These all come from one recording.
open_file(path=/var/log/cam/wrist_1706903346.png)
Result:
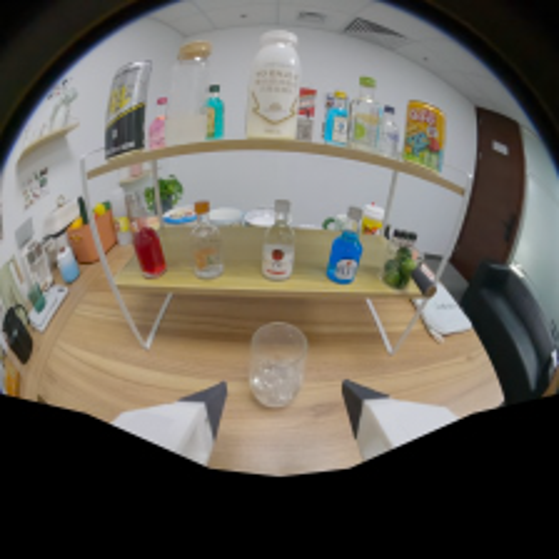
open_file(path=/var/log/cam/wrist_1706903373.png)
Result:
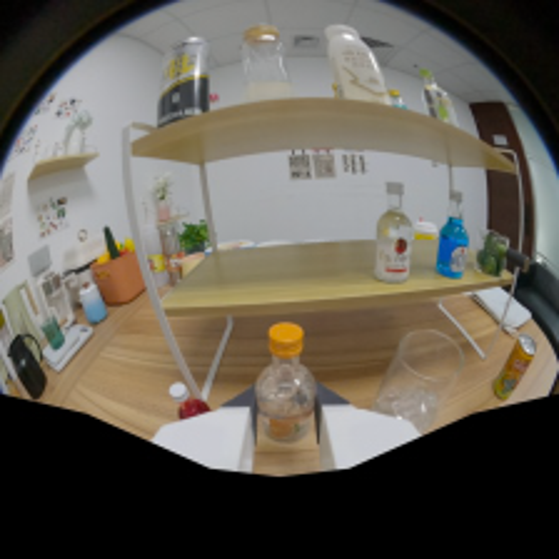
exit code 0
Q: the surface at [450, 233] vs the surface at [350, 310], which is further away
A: the surface at [350, 310]
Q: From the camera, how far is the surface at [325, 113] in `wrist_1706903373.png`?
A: 135 mm
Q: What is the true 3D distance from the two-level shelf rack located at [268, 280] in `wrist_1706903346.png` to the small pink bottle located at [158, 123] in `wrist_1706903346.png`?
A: 301 mm
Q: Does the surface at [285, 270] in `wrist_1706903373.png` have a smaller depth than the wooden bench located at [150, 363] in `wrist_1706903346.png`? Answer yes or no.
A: yes
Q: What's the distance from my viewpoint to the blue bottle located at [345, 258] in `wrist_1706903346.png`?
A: 257 mm
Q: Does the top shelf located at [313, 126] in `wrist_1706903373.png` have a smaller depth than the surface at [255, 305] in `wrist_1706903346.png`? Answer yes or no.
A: yes
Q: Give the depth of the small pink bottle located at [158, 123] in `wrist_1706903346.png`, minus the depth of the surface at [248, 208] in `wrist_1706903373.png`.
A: -1698 mm
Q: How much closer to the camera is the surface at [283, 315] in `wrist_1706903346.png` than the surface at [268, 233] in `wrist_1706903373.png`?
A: 1566 mm
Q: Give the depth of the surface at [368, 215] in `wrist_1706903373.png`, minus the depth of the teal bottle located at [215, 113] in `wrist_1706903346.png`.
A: 1657 mm
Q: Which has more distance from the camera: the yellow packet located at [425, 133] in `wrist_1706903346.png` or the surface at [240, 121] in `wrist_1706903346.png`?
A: the surface at [240, 121] in `wrist_1706903346.png`
